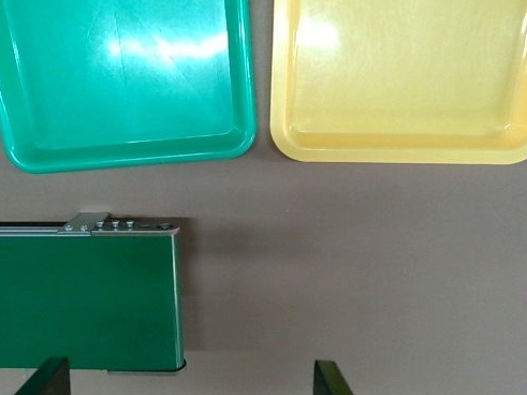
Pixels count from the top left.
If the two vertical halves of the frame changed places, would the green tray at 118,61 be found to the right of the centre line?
yes
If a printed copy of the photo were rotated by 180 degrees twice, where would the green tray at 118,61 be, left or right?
left
